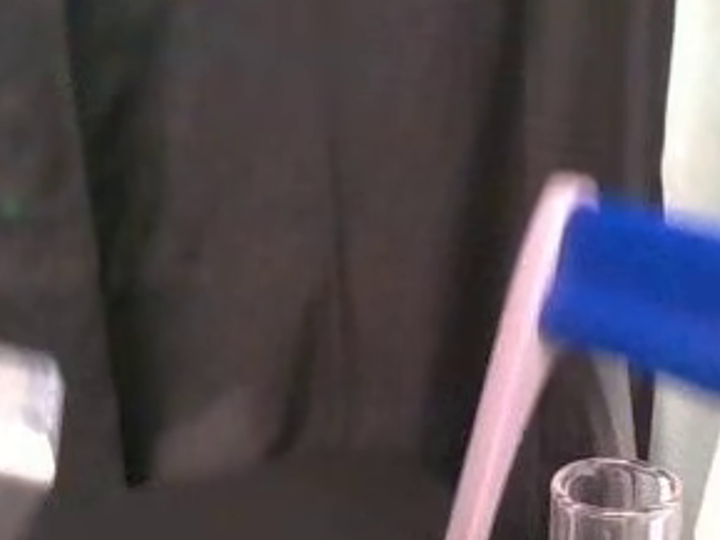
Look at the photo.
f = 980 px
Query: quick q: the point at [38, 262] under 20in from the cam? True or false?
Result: False.
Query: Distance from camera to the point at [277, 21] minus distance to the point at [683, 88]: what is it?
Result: -4.7in.
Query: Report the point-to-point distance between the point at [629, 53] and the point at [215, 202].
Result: 14.4in.
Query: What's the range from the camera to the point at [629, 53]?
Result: 32.8in.
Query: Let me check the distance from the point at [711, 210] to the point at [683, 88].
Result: 4.4in.
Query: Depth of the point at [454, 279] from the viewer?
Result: 33.3in.
